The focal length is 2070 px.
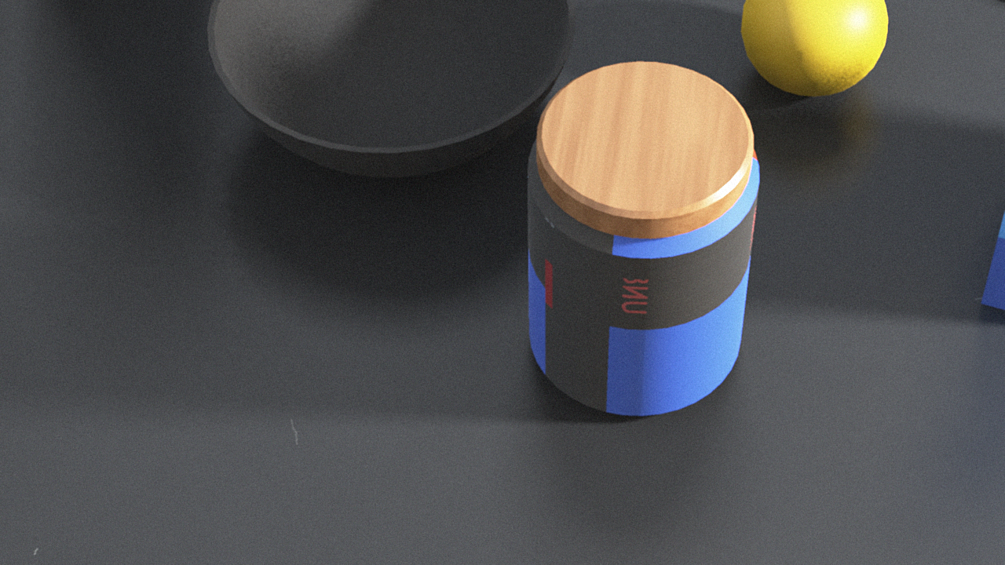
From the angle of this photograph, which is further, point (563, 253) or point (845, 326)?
point (845, 326)

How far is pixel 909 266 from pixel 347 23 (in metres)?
0.291

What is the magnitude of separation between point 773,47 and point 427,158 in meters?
0.171

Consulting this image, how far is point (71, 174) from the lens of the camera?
3.095 ft

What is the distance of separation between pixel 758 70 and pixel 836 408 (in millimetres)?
181

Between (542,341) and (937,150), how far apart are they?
0.735 feet

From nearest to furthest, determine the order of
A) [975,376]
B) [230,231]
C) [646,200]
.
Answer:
[646,200], [975,376], [230,231]

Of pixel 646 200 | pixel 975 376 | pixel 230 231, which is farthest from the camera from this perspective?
pixel 230 231

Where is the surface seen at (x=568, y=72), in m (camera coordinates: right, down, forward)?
(0.031, -0.100, 0.980)

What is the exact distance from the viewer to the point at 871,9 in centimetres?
93.0

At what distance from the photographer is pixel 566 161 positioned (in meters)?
0.772

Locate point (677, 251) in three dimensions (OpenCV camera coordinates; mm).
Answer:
(65, -12, 768)

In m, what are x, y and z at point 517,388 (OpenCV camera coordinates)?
(0.006, 0.044, 0.862)

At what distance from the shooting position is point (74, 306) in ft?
2.933

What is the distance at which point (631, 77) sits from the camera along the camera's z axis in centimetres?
80.0

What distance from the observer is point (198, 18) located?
1008 millimetres

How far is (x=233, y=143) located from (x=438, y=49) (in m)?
0.109

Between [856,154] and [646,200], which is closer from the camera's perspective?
[646,200]

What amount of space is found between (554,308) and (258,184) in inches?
7.34

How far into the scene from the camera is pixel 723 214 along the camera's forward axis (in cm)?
77.5

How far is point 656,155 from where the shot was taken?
0.773m

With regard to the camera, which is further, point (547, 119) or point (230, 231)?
point (230, 231)

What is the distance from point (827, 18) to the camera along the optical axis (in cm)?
92.1
